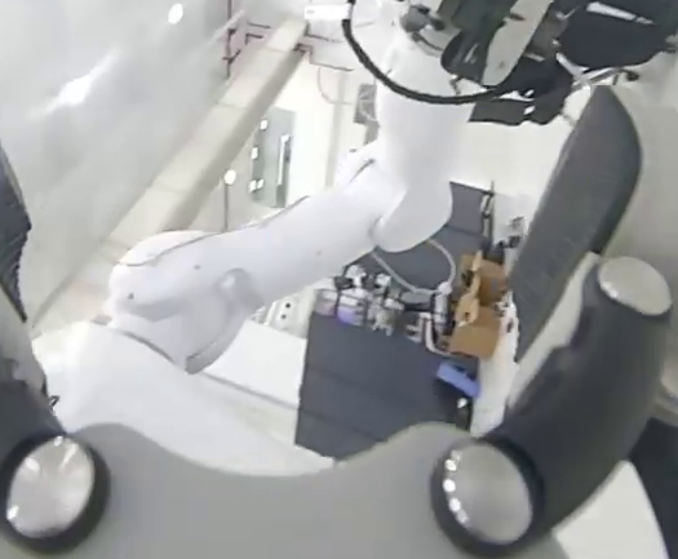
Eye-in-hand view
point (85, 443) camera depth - 6.7cm
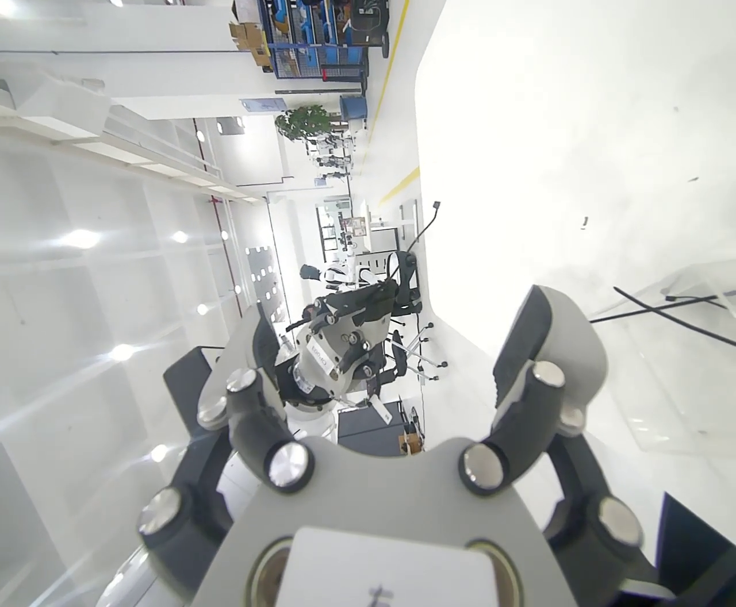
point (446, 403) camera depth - 281.1cm
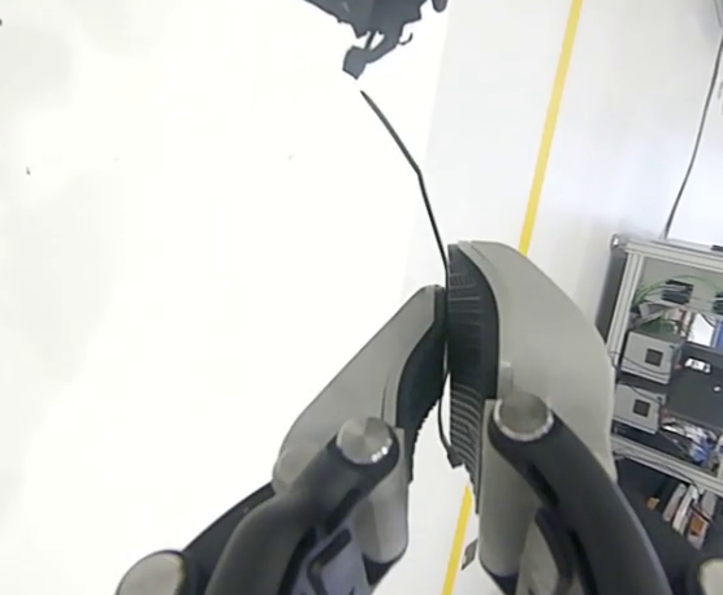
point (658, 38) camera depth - 279.7cm
